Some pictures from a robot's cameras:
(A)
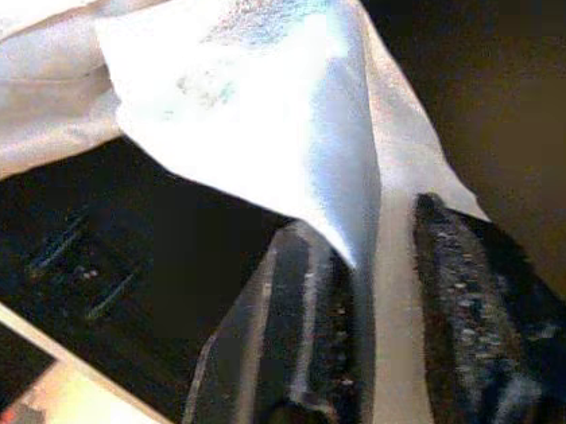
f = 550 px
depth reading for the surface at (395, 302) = 3.6 inches.
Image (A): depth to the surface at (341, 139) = 3.7 inches.
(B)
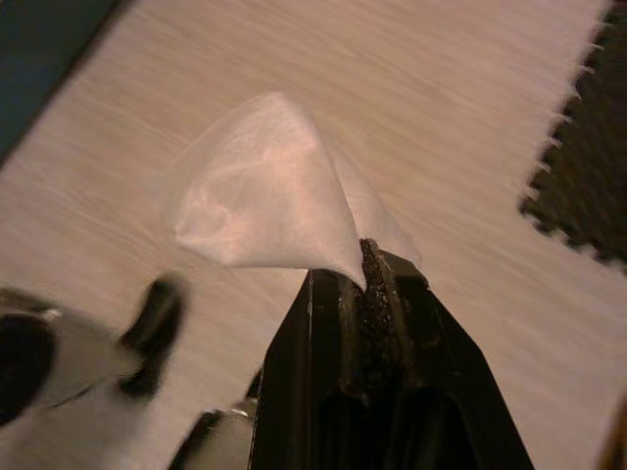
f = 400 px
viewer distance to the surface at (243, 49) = 32.7 inches.
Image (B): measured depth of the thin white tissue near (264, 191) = 4.0 inches.
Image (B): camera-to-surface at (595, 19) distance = 31.9 inches.
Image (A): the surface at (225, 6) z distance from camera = 5.7 inches.
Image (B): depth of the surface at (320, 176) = 3.8 inches.
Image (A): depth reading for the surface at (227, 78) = 4.9 inches.
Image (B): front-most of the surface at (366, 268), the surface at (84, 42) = The surface at (366, 268).
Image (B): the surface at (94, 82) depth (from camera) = 32.4 inches.
